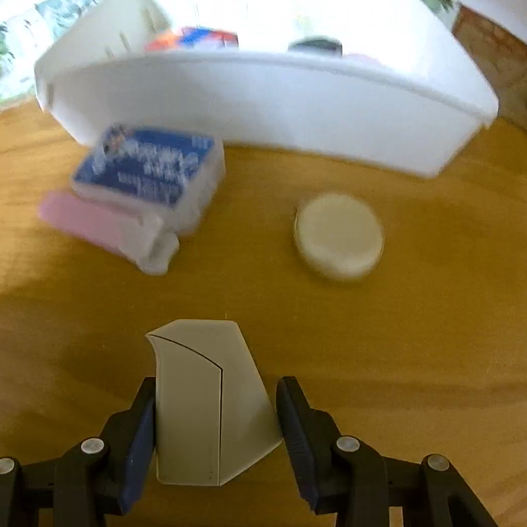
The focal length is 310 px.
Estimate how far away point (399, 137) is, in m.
0.151
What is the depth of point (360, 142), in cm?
16.9
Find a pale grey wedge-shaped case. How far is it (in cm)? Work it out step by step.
Position in the image: (212, 403)
Opposite edges: (156, 406), (270, 397)
Apparent size = √((270 − 156)² + (406 − 397)²) = 114 px
True size ≈ 3.9 cm
Distance from the camera = focal length × true size / apparent size = 310 × 3.9 / 114 = 10.6 cm
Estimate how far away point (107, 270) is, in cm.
18.8
